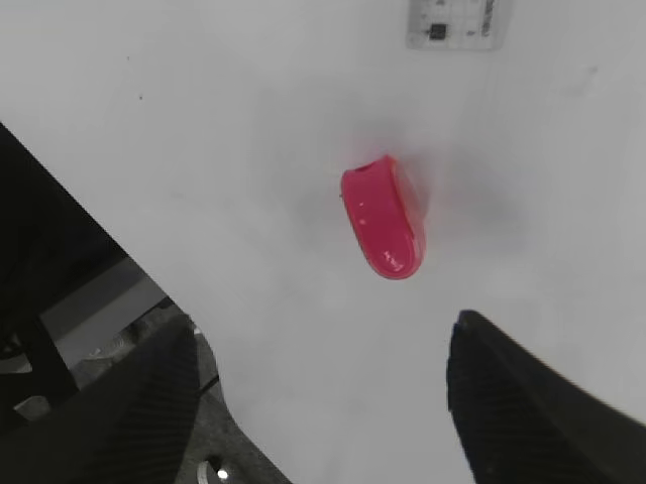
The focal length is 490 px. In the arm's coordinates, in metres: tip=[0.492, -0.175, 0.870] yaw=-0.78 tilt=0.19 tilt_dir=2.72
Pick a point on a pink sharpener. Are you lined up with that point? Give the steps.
Pink sharpener: pixel (382, 206)
Where the gripper would land: (343, 229)
Offset right in the picture ≈ 0.013 m
Offset up in the picture ≈ 0.010 m
Picture right, in the arm's axes = (cos(yaw), sin(yaw)) = (cos(-0.78), sin(-0.78)) = (0.711, -0.703)
Picture up, in the arm's axes = (-sin(yaw), cos(yaw)) = (0.703, 0.711)
Move = offset right * picture right + offset up * picture up = 0.013 * (0.711, -0.703) + 0.010 * (0.703, 0.711) = (0.016, -0.002) m
Target = tip + move = (0.492, -0.175) + (0.016, -0.002) = (0.508, -0.177) m
Length of the move = sqrt(0.016^2 + (-0.002)^2) = 0.016 m
Lined up (within 0.02 m)? 0.016 < 0.02, so yes
